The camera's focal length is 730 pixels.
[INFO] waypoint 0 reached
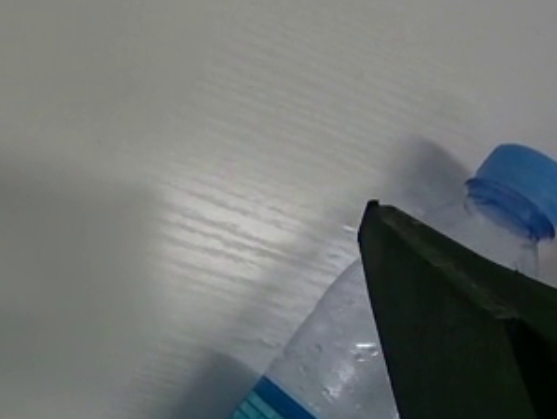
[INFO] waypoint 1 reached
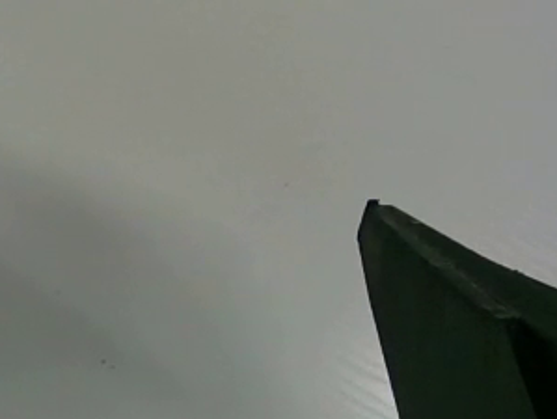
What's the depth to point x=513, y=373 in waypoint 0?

approx. 9.0 cm

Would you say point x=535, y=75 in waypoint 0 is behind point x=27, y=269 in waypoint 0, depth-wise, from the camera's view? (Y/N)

Y

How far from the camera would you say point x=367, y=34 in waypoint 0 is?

approx. 28.3 cm

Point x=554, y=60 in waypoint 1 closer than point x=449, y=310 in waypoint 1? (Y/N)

N

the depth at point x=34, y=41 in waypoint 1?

approx. 30.9 cm

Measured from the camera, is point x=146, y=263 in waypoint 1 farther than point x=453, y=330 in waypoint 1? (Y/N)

Y

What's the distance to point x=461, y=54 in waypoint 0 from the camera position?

approx. 29.6 cm

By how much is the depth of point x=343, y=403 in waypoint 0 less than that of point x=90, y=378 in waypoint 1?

5.1 cm

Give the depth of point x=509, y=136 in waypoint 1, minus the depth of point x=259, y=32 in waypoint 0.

4.1 cm

